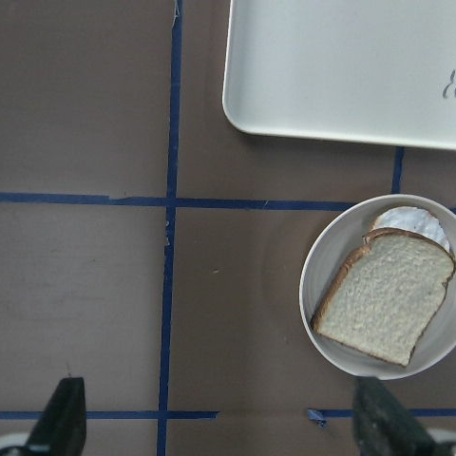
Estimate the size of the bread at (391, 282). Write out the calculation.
Physical size ~ 13.5 cm
Edge pixels: (355, 348), (418, 234)
Size in the image = sqrt((418 - 355)**2 + (348 - 234)**2) = 130 px
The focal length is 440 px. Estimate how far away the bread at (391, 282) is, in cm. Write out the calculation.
Distance from the camera = focal length * physical size / size in the image = 440 * 13.5 / 130 = 45.7 cm
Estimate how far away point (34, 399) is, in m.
0.482
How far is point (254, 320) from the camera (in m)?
0.485
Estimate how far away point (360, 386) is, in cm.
13.9
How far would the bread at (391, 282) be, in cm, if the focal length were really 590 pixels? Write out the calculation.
Distance from the camera = focal length * physical size / size in the image = 590 * 13.5 / 130 = 61.3 cm
